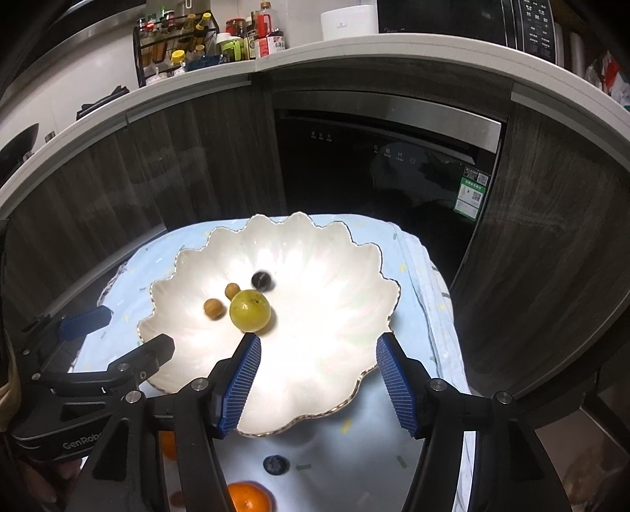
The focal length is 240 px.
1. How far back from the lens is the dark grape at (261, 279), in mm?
316mm
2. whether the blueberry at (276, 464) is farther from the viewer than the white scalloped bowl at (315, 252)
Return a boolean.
False
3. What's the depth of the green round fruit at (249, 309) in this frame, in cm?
24.9cm
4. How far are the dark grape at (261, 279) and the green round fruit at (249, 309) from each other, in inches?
2.9in
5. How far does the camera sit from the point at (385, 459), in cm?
16.7cm
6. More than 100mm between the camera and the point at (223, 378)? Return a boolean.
False
